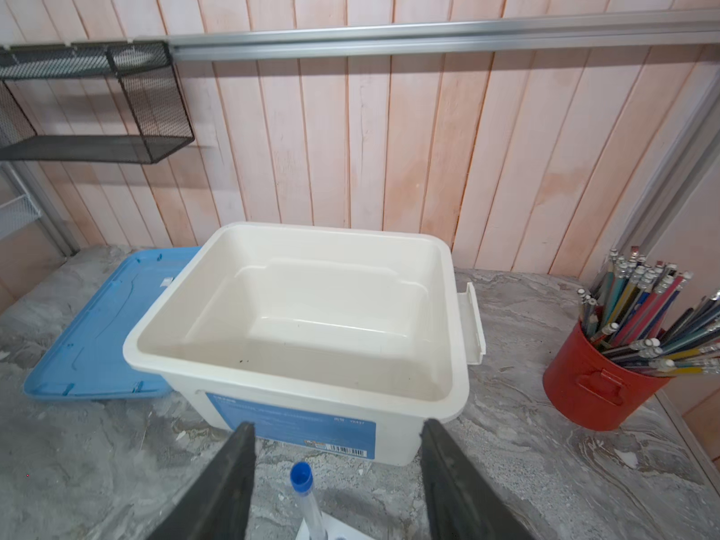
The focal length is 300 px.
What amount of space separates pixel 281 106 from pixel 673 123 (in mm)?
574

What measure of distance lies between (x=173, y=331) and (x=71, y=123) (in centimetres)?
51.8

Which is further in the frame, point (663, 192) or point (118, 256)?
point (118, 256)

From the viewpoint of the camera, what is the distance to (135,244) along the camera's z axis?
0.693m

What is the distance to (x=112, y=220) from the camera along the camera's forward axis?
66.0cm

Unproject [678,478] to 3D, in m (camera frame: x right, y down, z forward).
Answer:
(0.354, 0.217, 0.372)

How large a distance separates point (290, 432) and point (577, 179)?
1.828ft

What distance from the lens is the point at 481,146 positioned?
0.500 meters

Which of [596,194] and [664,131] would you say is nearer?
[664,131]

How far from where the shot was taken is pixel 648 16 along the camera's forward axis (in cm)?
35.8

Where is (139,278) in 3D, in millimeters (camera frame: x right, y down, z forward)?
(-463, 16, 598)

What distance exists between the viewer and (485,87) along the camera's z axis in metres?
0.452

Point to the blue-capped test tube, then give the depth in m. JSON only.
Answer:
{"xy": [305, 495], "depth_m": 0.213}

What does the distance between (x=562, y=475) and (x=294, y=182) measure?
0.557m

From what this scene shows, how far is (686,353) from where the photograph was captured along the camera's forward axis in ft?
1.067

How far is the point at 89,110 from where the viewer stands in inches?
20.41

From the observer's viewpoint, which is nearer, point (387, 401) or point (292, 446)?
point (387, 401)

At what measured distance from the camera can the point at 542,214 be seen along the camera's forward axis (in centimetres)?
55.5
